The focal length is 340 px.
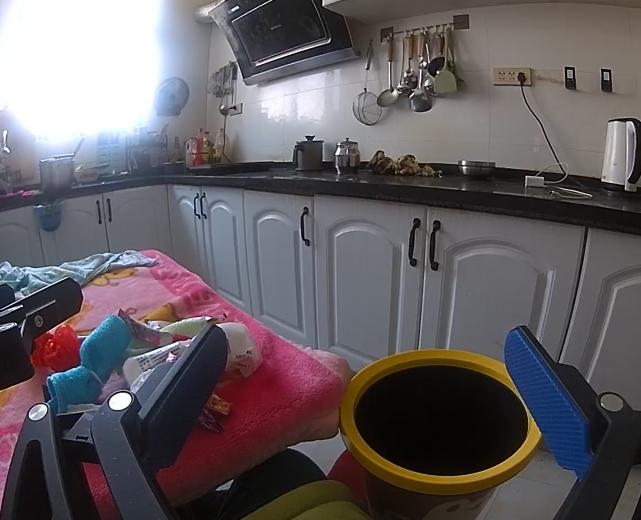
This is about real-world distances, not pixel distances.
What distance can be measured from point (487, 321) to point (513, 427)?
401 mm

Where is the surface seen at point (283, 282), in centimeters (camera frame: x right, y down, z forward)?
(-13.9, 8.6, 128.6)

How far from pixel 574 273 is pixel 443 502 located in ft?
1.830

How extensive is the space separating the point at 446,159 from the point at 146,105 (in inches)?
83.31

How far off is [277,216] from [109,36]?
6.746 ft

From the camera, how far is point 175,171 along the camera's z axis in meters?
2.063

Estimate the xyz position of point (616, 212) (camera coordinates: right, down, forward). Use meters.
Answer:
(0.580, -0.084, 0.481)

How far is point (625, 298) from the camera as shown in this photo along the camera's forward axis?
0.509m

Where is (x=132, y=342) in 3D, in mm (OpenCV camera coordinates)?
(-239, 107, 377)

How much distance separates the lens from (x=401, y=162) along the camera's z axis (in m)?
1.236

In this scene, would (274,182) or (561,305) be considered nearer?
(561,305)

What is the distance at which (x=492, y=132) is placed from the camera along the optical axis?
111.8 cm

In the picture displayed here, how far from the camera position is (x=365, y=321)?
1.050 metres

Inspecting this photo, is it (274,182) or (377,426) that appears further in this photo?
(274,182)

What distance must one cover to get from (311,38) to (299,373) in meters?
1.623

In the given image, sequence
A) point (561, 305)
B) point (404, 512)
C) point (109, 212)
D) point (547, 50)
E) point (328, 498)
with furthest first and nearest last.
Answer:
point (109, 212), point (547, 50), point (561, 305), point (404, 512), point (328, 498)

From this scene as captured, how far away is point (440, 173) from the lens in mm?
1229

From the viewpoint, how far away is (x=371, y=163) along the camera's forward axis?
1.345 meters

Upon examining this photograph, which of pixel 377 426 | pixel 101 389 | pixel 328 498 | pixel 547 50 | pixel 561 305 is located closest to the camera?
pixel 328 498

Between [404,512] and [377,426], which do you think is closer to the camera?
[404,512]

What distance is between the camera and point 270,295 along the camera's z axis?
1370mm

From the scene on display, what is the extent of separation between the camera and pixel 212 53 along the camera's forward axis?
2.315 meters

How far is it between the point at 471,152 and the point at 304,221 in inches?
27.94
